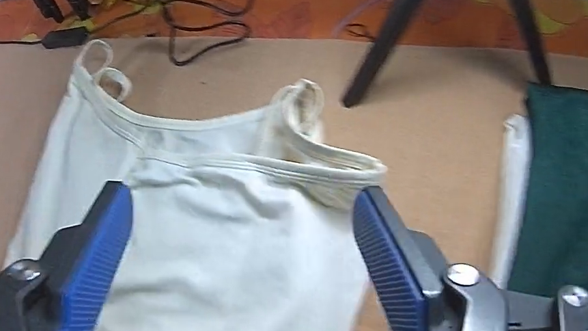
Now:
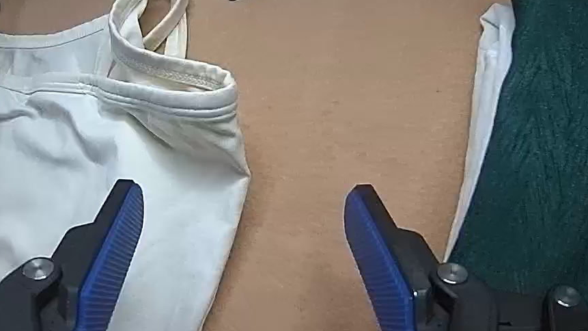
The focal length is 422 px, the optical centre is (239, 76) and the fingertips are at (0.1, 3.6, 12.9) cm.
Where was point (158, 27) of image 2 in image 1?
[304, 125]
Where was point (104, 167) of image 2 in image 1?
[278, 222]
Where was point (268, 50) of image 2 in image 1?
[379, 143]
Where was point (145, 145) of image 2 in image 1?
[310, 205]
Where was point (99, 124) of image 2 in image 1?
[270, 191]
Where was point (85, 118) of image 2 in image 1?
[257, 187]
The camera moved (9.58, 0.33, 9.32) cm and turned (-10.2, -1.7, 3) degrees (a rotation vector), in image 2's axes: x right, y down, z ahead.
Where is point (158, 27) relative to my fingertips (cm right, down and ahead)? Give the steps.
Same point in image 1: (304, 125)
Lens distortion: small
Corrected for the turn = (304, 125) rotated by (10.2, 1.7, -3) degrees = (317, 46)
Parallax in x = 317 - 158 = 159 px
Pixels from centre = 317 - 239 = 78 px
Depth = (focal length × move right - pixels from centre × move ahead) / parallax = (422 × 9.58 - 78 × 9.32) / 159 = (4042.76 - 726.96) / 159 = 3315.8 / 159 = 20.9 cm
Right of the camera = (x - centre x) × depth / focal length = (158 - 239) × 20.9 / 422 = -4.0 cm
Down from the camera = (y - centre y) × depth / focal length = (27 - 76) × 20.9 / 422 = -2.4 cm
Offset = (right, down, depth) - fingertips = (-4.0, -2.4, 20.9) - (0.1, 3.6, 12.9) = (-4.1, -6.0, 8.0) cm
Between the fingers? no
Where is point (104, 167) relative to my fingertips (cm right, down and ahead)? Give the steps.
Same point in image 1: (278, 222)
Lens distortion: small
Corrected for the turn = (278, 222) rotated by (10.2, 1.7, -3) degrees = (294, 140)
Parallax in x = 294 - 104 = 190 px
Pixels from centre = 294 - 239 = 55 px
Depth = (focal length × move right - pixels from centre × move ahead) / parallax = (422 × 9.58 - 55 × 9.32) / 190 = (4042.76 - 512.6) / 190 = 3530.16 / 190 = 18.6 cm
Right of the camera ≈ -6.3 cm
Down from the camera ≈ 4.2 cm
Offset = (right, down, depth) - fingertips = (-6.3, 4.2, 18.6) - (0.1, 3.6, 12.9) = (-6.4, 0.6, 5.7) cm
Between the fingers? no
